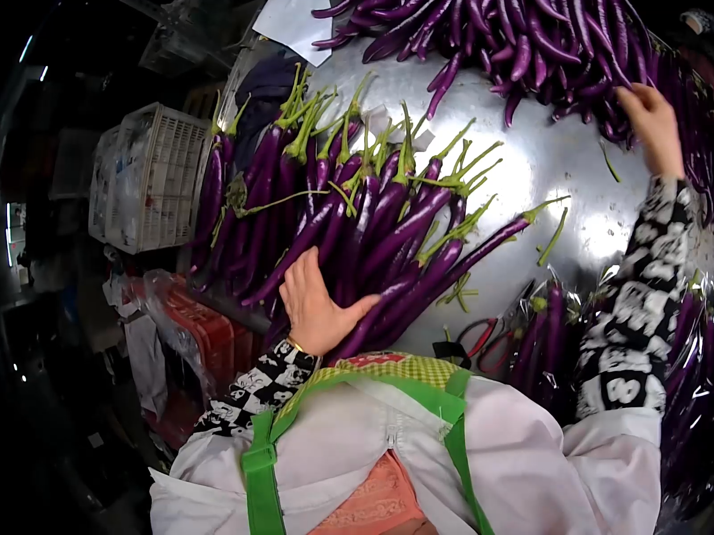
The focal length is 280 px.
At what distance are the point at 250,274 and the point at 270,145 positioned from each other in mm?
241

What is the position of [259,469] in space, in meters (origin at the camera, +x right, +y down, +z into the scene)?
(-0.076, 0.150, 0.154)

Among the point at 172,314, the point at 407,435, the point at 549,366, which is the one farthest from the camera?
the point at 172,314

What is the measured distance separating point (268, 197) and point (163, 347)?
79.6cm

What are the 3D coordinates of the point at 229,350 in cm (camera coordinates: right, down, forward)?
(-34.6, 22.0, 65.8)

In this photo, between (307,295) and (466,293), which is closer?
(307,295)

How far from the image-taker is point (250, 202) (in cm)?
45.6

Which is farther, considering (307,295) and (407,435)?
(307,295)

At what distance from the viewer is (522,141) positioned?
1.264 feet

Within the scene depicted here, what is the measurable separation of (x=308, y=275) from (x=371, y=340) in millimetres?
149

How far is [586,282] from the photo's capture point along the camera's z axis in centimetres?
40.2

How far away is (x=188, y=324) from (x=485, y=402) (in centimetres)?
62.9

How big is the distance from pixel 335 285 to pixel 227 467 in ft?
0.946

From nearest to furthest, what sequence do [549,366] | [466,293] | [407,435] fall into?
[407,435]
[549,366]
[466,293]

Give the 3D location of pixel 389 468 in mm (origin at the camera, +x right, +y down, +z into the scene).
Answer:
(21, 151, 164)

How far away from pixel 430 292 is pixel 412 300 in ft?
0.114

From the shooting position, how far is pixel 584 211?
0.369 meters

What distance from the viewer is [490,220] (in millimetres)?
424

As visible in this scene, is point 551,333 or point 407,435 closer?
point 407,435

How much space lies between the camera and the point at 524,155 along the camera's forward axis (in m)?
0.390

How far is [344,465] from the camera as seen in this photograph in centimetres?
15.8

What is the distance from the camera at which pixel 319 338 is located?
365 millimetres

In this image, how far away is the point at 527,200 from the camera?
401 mm
